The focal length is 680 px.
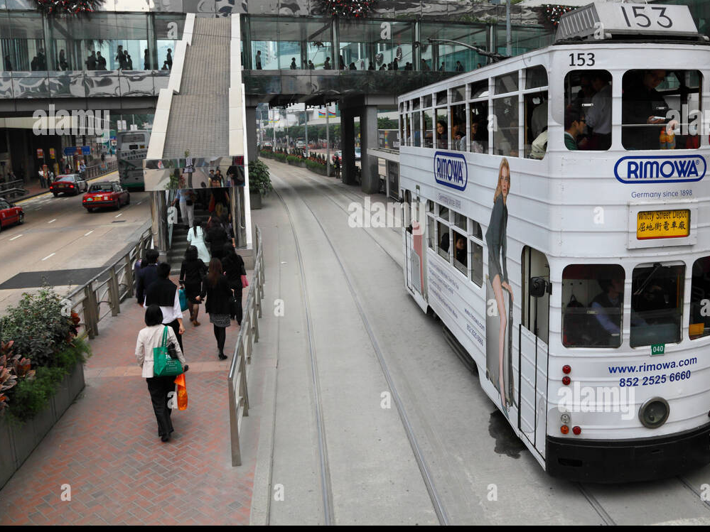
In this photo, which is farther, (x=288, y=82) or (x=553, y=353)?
(x=288, y=82)

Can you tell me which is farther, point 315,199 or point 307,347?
point 315,199

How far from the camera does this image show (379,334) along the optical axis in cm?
1310

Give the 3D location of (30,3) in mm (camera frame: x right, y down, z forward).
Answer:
(-15702, -12744, 33249)

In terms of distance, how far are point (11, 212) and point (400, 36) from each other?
72.0 feet

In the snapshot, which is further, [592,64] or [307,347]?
[307,347]

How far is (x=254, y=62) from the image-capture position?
35.6 metres

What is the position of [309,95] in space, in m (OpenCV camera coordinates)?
(-2.47, -9.31, 36.87)

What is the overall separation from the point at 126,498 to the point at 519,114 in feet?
18.9

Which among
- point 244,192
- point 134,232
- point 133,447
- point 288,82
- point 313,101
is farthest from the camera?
point 313,101

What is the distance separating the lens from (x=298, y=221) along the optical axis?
28.2m

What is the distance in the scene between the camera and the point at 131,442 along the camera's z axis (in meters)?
8.55

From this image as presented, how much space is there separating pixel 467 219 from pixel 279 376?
3.99 m

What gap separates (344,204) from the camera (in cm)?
3322

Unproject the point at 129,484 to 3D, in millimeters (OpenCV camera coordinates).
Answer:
(-2433, 2359, 7516)

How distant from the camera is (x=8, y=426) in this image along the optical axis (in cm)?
768

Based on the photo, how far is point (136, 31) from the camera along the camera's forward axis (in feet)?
114

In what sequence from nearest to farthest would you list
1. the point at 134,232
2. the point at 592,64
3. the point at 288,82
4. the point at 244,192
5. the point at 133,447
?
the point at 592,64, the point at 133,447, the point at 244,192, the point at 134,232, the point at 288,82

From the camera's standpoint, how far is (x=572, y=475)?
681 cm

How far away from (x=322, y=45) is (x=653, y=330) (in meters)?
32.7

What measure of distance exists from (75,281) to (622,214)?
50.7ft

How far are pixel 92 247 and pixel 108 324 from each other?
36.0 feet
